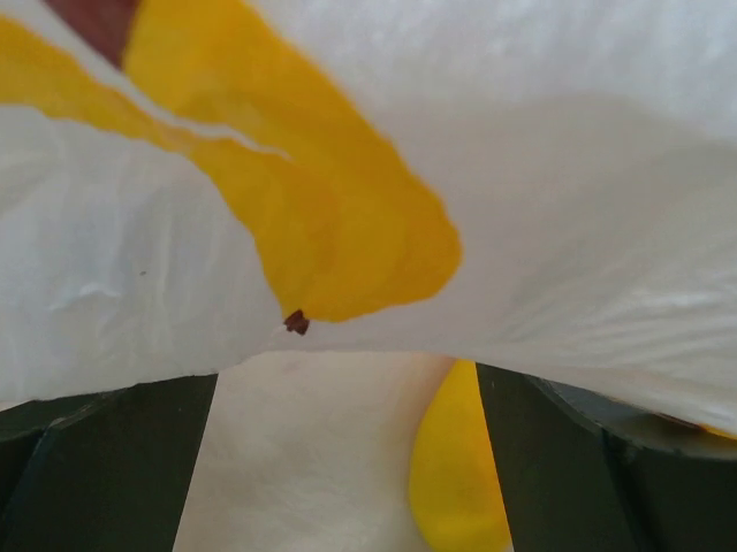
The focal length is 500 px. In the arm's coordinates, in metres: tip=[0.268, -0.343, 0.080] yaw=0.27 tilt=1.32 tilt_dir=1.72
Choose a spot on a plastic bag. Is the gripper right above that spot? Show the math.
Plastic bag: pixel (522, 184)
Spot straight below the gripper: (345, 338)
Offset right in the image: about -0.015 m (as if seen from straight overhead; perspective puts the point's pixel right of the landing spot)
Offset up in the image: about -0.007 m (as if seen from straight overhead; perspective puts the point's pixel above the landing spot)
Image right, in the arm's axes = (cos(yaw), sin(yaw)) = (cos(0.27), sin(0.27)) = (0.964, 0.267)
Image up, in the arm's axes = (-sin(yaw), cos(yaw)) = (-0.267, 0.964)
Move = offset right * image right + offset up * image up = -0.015 * (0.964, 0.267) + (-0.007) * (-0.267, 0.964) = (-0.013, -0.011) m
Goal = tip + move = (0.268, -0.343) + (-0.013, -0.011) = (0.255, -0.354) m
Length of the move = sqrt((-0.013)^2 + (-0.011)^2) = 0.017 m
Lined up (within 0.02 m)? 0.017 < 0.02, so yes
